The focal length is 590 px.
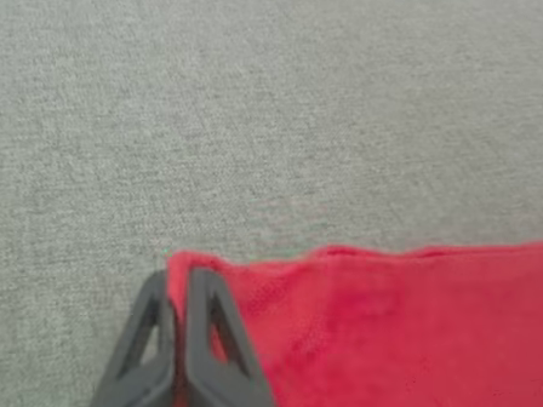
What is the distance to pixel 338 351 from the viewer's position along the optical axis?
14.0 centimetres

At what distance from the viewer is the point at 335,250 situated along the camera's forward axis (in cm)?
15.9

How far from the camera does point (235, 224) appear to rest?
0.521 feet

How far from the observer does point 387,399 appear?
0.134 meters

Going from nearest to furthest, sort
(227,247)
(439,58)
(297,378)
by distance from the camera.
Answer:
1. (297,378)
2. (227,247)
3. (439,58)

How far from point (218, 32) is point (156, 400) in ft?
0.569

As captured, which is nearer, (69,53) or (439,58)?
(69,53)

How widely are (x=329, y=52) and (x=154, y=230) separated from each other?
111 mm

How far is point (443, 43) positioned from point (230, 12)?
0.278 ft

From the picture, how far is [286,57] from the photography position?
0.220 meters

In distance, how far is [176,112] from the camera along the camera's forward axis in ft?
0.607

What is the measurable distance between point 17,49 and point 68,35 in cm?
1.9

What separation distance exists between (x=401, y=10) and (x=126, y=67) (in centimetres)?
12.9

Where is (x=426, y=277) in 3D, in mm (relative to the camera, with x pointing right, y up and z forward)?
(40, -20, 161)

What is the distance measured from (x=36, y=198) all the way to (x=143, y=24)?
94 mm

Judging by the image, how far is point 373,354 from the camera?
14.1 centimetres

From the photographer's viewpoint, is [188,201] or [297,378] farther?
[188,201]

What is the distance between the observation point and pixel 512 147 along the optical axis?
0.209m

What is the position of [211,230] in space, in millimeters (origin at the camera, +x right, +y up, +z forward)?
(-16, -7, 155)

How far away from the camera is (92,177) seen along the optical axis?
0.159 meters

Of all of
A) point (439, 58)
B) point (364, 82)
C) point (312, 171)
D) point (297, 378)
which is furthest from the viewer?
point (439, 58)

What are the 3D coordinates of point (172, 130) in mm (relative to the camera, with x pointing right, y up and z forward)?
(-30, 22, 179)

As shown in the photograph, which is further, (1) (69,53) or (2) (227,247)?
(1) (69,53)
